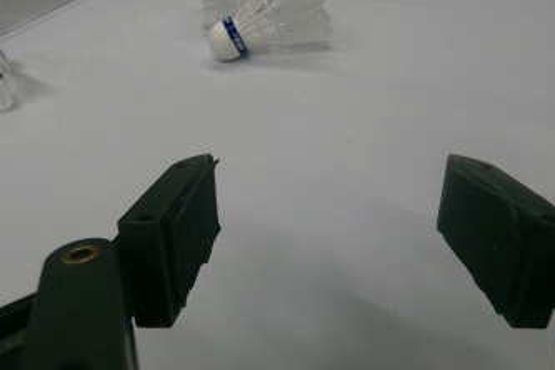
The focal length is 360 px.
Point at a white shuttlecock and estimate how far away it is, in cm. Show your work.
Location: (280, 17)
Opposite edges: (221, 20), (321, 2)
Size in pixels = sqrt((321 - 221)^2 + (20 - 2)^2) = 102 px
True size: about 6.7 cm
Depth = focal length * true size / size in pixels = 360 * 6.7 / 102 = 23.6 cm
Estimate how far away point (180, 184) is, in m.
0.080
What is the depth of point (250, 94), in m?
0.221
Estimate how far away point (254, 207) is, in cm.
15.8
